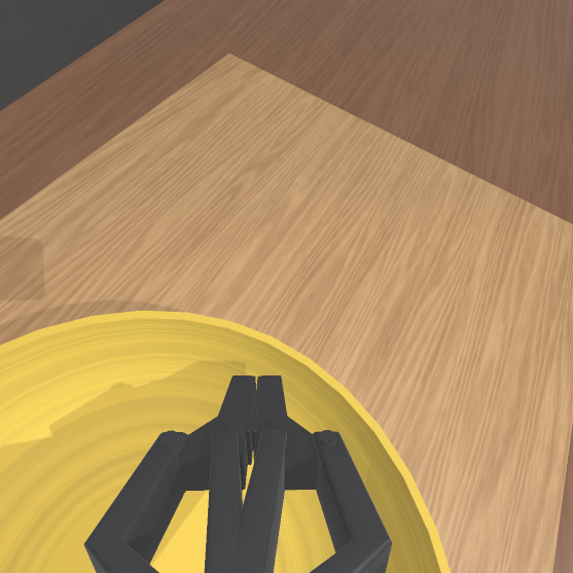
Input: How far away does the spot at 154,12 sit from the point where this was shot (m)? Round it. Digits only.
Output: 0.32
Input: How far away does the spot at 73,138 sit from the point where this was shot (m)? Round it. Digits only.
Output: 0.23
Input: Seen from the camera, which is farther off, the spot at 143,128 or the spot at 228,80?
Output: spot at 228,80
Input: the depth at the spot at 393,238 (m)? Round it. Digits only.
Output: 0.23
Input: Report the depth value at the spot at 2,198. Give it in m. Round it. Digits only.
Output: 0.21
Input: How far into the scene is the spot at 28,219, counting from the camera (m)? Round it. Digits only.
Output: 0.20
